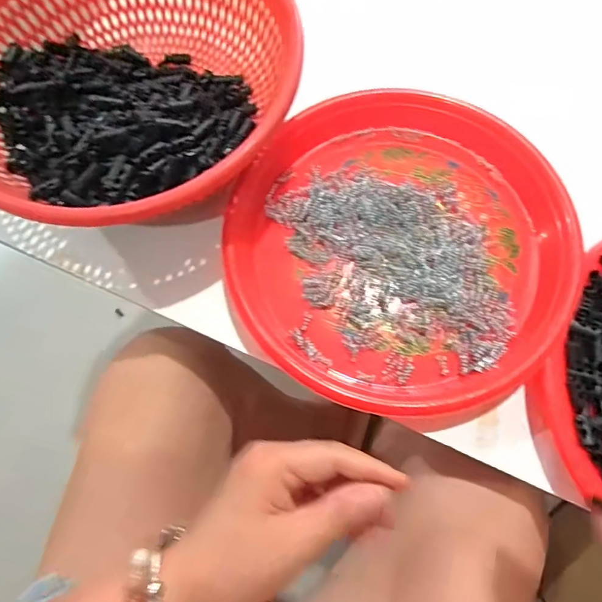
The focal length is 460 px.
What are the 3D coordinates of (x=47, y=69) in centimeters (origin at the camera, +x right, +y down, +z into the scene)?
(-20.2, -18.4, 36.3)

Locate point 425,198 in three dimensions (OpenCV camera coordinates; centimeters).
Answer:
(9.8, -8.2, 36.2)

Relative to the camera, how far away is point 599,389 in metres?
0.307

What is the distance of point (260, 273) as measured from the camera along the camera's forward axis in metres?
0.353

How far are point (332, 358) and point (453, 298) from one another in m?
0.098

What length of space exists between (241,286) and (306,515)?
6.31 inches

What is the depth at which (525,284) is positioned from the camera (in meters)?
0.358

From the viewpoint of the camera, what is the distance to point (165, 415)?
1.324 ft

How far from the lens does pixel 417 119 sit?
0.391m

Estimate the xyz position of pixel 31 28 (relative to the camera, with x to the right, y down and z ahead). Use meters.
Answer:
(-0.219, -0.222, 0.372)

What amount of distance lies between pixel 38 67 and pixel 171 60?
10.6 cm

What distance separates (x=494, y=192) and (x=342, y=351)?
0.595 ft

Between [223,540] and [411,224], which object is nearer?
[223,540]

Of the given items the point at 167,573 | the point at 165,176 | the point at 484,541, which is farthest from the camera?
the point at 484,541

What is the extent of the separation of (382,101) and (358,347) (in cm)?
21.1

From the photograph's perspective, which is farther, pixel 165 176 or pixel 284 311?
pixel 284 311

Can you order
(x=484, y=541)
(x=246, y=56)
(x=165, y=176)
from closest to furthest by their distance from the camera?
1. (x=165, y=176)
2. (x=484, y=541)
3. (x=246, y=56)

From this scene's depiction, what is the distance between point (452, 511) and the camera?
35.3 centimetres

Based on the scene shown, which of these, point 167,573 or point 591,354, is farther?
point 591,354

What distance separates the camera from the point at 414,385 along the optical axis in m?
0.329

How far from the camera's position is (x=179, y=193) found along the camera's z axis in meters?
0.273

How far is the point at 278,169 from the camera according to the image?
376 mm

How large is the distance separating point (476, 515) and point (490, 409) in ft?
0.278
